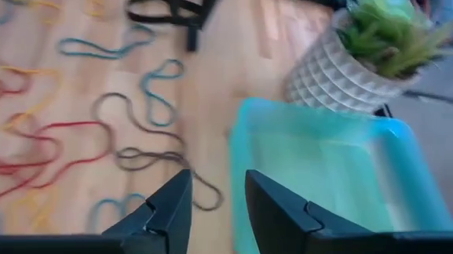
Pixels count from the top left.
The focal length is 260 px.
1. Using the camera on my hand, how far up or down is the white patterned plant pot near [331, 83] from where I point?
Up: 9 mm
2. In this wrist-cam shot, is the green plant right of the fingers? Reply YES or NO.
YES
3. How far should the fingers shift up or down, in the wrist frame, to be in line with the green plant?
Up: 58 mm
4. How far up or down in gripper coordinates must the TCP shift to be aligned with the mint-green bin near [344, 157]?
Down: 106 mm
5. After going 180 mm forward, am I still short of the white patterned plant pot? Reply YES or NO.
YES
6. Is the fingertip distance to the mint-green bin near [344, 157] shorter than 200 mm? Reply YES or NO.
NO
